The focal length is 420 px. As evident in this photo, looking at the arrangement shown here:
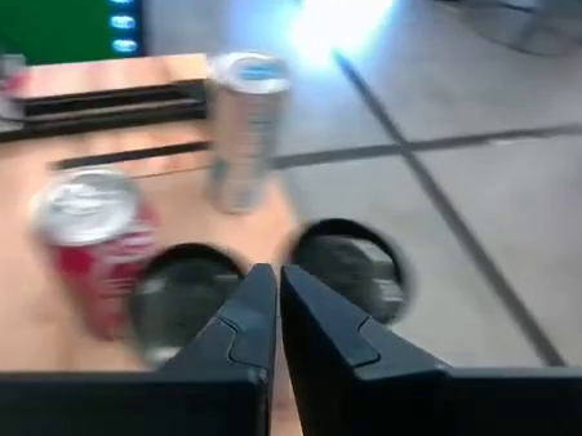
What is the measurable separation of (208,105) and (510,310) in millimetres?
1417

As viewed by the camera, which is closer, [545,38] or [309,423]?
[309,423]

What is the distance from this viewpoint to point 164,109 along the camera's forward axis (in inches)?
26.07

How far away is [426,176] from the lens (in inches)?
78.29

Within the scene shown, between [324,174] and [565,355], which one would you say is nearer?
[565,355]

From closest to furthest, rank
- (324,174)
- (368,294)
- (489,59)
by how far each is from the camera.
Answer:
1. (368,294)
2. (324,174)
3. (489,59)

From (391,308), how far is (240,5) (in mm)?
2984

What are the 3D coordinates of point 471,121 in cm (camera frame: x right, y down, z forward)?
(94.6, -50.9, 231.7)

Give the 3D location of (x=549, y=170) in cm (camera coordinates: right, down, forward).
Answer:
(124.2, -22.9, 216.2)

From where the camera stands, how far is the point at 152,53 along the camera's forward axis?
2264 millimetres

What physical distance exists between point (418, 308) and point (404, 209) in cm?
45.8

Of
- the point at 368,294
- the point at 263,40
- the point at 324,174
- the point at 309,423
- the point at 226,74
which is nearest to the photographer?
the point at 309,423

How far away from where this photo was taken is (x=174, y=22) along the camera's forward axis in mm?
2496

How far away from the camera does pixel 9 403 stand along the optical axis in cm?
3.2

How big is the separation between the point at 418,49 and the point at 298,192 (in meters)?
1.544

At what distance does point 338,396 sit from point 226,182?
0.969 ft

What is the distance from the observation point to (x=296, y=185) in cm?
180.8

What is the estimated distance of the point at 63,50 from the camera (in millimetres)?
1411

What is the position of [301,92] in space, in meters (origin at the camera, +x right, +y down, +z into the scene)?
(0.049, -0.670, 2.243)

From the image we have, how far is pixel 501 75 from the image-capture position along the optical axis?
2.663 meters

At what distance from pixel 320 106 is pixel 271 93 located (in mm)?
1978

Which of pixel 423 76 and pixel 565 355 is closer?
pixel 565 355

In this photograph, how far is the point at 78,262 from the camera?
205 millimetres
